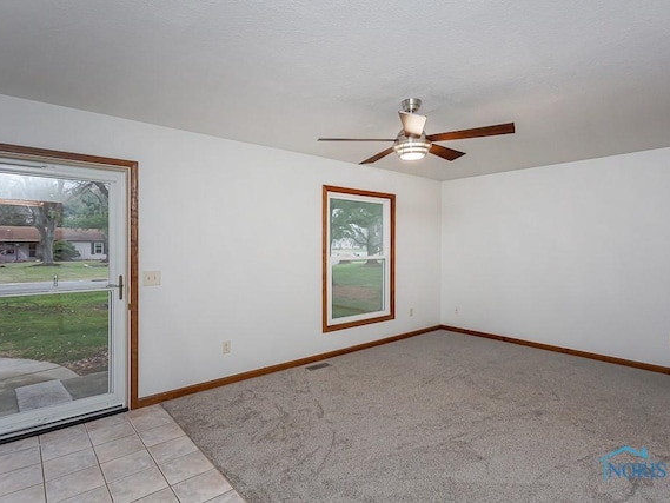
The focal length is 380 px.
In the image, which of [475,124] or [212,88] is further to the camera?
[475,124]

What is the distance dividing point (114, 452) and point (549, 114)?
3.95m

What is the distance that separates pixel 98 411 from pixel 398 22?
3.46 meters

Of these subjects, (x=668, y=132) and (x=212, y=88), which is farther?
(x=668, y=132)

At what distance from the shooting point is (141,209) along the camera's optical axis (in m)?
3.24

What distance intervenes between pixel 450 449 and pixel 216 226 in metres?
2.72

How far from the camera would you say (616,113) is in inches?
112

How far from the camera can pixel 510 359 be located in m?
4.33

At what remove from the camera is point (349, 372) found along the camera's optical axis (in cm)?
396

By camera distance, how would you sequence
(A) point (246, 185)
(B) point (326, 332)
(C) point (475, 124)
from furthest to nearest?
(B) point (326, 332)
(A) point (246, 185)
(C) point (475, 124)

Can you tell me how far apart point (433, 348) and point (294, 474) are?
3.02 metres

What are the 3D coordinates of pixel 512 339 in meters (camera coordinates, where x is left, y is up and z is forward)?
(-2.46, -1.22, 5.09)

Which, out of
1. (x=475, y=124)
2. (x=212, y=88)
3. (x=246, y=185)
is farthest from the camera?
(x=246, y=185)

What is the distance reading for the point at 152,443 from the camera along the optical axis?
8.65 ft

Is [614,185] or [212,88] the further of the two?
[614,185]

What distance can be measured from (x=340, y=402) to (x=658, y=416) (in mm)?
2495

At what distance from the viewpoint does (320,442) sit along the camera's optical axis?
257 centimetres

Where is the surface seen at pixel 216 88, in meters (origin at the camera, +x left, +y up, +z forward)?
(0.79, 1.08, 2.54)

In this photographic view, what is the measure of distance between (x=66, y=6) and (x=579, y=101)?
307 cm

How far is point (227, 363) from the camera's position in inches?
147

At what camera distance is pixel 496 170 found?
5.01 metres

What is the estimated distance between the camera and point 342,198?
4766mm

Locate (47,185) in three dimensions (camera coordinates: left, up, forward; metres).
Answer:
(2.17, 0.50, 2.94)
